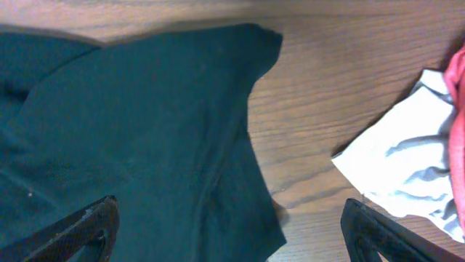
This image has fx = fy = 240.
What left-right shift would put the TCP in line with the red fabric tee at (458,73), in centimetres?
20.2 right
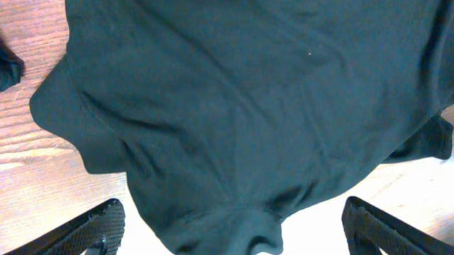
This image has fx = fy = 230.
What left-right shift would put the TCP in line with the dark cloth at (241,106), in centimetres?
1.7 right
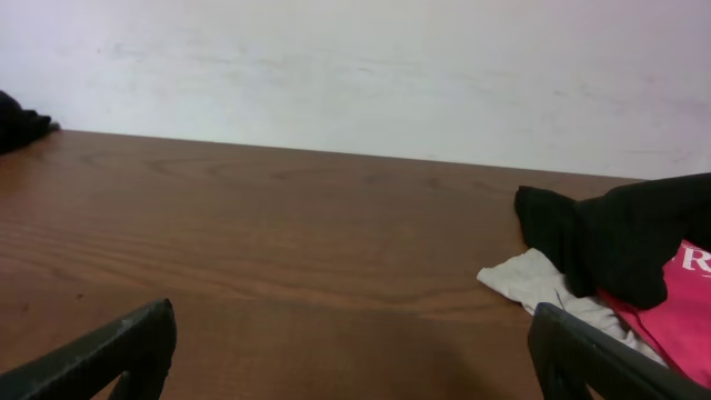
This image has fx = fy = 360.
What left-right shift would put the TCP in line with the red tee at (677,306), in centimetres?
25.5 right
